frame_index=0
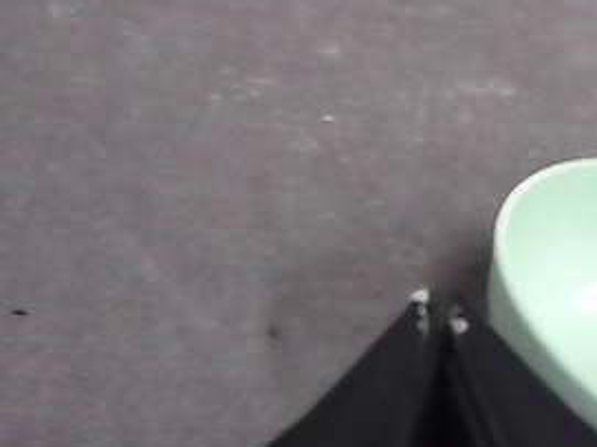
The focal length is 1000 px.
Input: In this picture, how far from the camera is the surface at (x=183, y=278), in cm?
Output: 33.3
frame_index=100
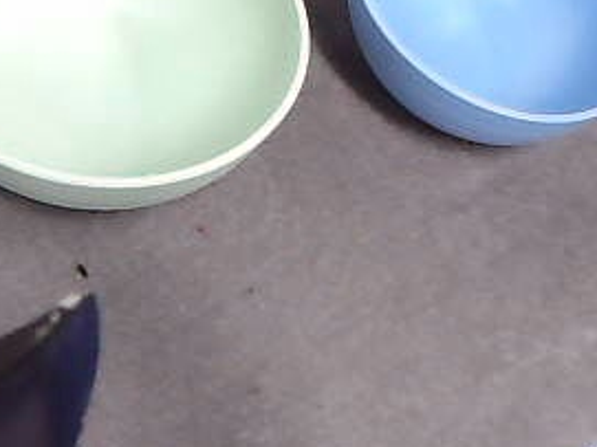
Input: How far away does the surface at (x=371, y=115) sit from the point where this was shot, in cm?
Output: 42.5
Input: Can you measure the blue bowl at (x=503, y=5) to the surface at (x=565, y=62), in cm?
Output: 4.6
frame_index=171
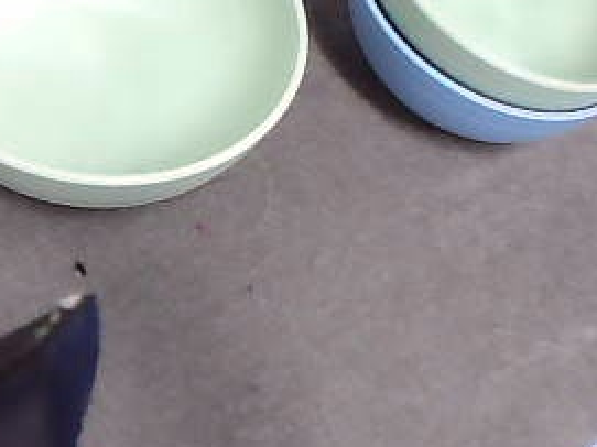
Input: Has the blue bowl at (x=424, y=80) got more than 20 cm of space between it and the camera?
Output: yes
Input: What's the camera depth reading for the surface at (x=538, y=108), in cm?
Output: 37.4
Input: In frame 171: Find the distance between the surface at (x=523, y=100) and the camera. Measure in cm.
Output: 36.9
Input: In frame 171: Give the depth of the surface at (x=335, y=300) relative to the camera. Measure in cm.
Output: 38.0
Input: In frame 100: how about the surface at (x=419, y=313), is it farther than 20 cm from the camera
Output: yes
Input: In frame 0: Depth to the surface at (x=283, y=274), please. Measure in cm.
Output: 34.4
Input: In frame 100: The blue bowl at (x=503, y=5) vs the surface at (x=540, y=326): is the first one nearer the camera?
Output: no
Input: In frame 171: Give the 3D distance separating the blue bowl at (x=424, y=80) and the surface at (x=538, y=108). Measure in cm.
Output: 4.6
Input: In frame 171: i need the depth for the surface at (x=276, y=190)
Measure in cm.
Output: 39.6
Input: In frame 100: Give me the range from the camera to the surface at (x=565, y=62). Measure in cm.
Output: 43.9
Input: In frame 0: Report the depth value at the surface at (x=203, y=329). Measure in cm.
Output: 31.8
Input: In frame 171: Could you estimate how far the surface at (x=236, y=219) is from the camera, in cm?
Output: 38.7
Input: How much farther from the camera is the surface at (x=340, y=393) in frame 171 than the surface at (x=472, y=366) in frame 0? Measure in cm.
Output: 25.6
